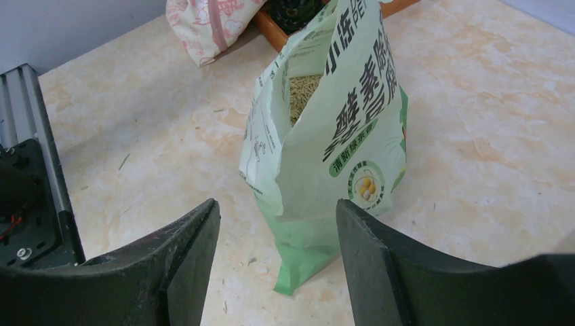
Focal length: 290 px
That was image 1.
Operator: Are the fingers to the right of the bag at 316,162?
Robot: nope
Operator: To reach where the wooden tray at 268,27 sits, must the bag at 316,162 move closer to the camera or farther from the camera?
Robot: farther
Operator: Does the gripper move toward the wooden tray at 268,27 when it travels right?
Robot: nope
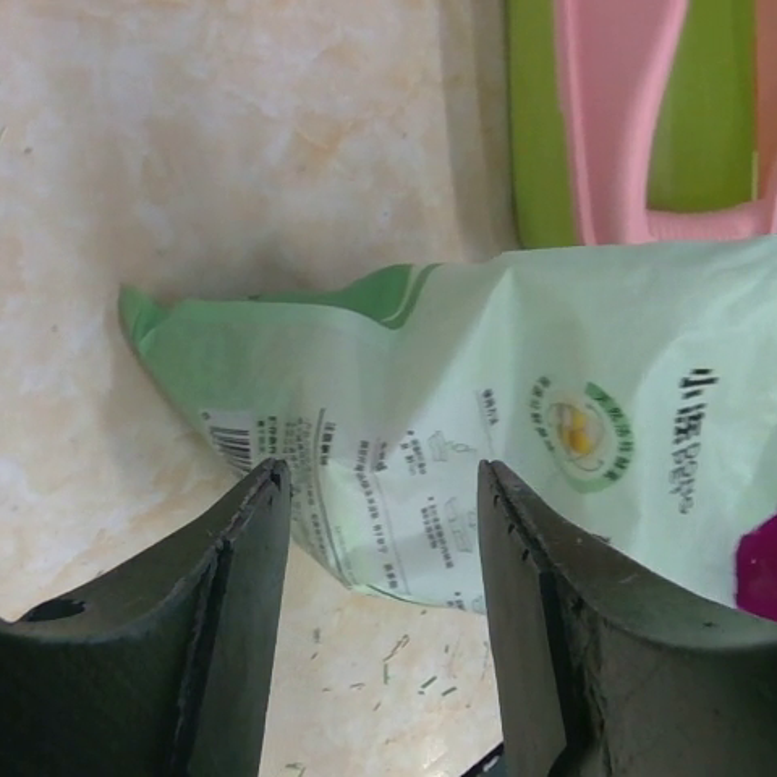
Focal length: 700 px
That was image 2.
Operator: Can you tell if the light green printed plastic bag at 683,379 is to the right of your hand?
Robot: yep
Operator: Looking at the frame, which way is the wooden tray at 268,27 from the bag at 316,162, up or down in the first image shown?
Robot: up
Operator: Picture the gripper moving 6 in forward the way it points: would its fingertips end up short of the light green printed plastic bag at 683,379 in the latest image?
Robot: nope
